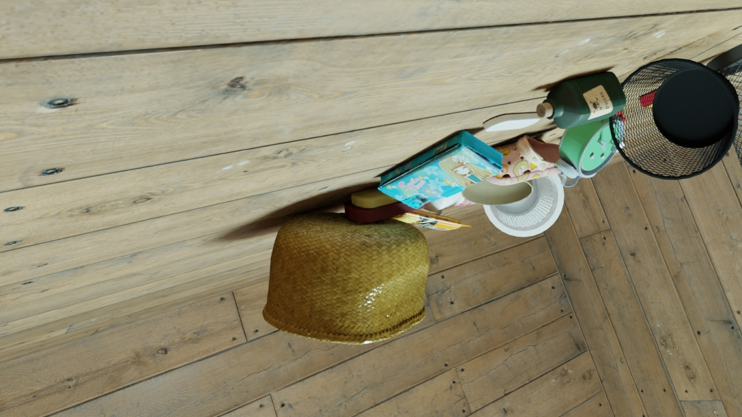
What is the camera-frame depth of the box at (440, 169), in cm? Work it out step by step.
Opposite edges: (395, 199), (492, 147)
Actual span across the line of sight: about 18.6 cm
Span in the image = sqrt((492 - 395)^2 + (199 - 147)^2) = 110 px
Focal length: about 630 px
Depth = focal length * actual span / span in the image = 630 * 18.6 / 110 = 106.5 cm
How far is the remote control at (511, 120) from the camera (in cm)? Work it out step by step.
Opposite edges: (482, 124), (540, 119)
Actual span across the line of sight: about 9.2 cm
Span in the image = sqrt((540 - 482)^2 + (124 - 119)^2) = 58 px
Depth = focal length * actual span / span in the image = 630 * 9.2 / 58 = 99.9 cm
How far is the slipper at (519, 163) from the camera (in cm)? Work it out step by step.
Opposite edges: (486, 179), (556, 162)
Actual span across the line of sight: about 14.2 cm
Span in the image = sqrt((556 - 486)^2 + (179 - 162)^2) = 72 px
Depth = focal length * actual span / span in the image = 630 * 14.2 / 72 = 124.2 cm
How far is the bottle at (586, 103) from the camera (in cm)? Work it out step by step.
Opposite edges: (536, 112), (623, 90)
Actual span across the line of sight: about 12.5 cm
Span in the image = sqrt((623 - 536)^2 + (112 - 90)^2) = 90 px
Depth = focal length * actual span / span in the image = 630 * 12.5 / 90 = 87.5 cm
